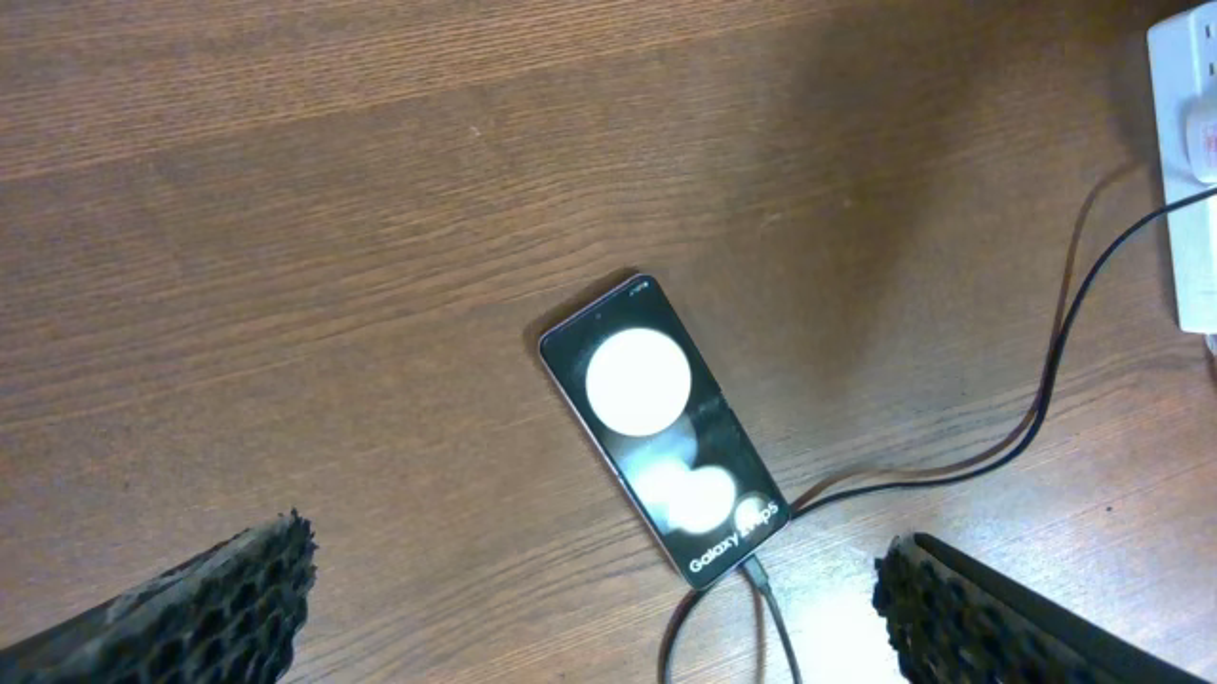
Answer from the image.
Question: What are the camera-frame x, y, z coordinates of the power strip, in m? The axes are x right, y down, z forward.
Answer: (0.352, -0.189, 0.376)

Question: position of the phone wrt camera, x right, y down, z forward, units m?
Answer: (0.007, 0.008, 0.316)

